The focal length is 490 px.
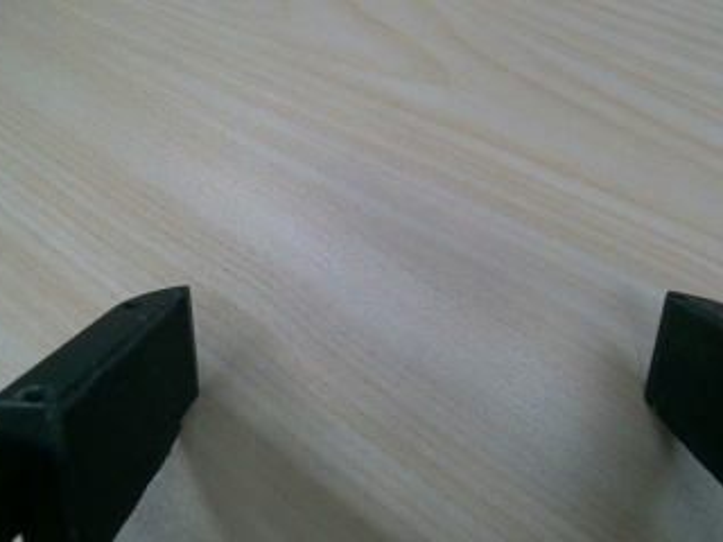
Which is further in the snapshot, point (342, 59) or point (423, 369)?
point (342, 59)

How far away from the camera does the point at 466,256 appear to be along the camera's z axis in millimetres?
114

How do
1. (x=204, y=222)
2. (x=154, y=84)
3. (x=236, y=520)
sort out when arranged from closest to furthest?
1. (x=236, y=520)
2. (x=204, y=222)
3. (x=154, y=84)

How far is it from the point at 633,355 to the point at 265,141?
0.102 m

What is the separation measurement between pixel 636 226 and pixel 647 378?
0.039 metres

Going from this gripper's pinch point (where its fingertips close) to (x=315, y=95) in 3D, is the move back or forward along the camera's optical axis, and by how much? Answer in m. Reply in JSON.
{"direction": "forward", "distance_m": 0.025}

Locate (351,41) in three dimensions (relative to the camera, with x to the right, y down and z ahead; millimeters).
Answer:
(-3, -69, 147)

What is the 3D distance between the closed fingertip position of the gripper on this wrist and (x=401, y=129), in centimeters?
4.8

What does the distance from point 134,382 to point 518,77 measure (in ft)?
0.417

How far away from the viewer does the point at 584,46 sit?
145 millimetres

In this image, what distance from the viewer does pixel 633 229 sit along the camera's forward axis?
11.7 cm

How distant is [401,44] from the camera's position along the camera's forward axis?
14.6cm

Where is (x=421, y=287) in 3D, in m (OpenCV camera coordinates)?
(0.014, 0.004, 0.111)

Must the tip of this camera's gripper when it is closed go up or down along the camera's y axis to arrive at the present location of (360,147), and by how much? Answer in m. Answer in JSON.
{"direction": "up", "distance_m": 0.039}

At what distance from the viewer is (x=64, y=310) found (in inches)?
4.30

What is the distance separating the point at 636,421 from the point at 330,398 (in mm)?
62

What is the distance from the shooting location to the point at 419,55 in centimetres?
14.4

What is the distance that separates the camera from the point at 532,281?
11.1 cm

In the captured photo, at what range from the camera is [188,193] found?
0.123 metres

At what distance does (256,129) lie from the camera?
0.432 feet

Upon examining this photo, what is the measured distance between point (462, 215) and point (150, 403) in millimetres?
80

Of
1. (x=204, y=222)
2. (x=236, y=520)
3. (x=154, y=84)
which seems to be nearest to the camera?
(x=236, y=520)

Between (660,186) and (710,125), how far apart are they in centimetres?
2.8

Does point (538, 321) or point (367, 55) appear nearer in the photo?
point (538, 321)

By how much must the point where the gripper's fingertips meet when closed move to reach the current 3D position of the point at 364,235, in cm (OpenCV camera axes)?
(-1.0, -1.5, 0.5)

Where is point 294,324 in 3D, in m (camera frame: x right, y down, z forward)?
(-0.014, 0.012, 0.107)
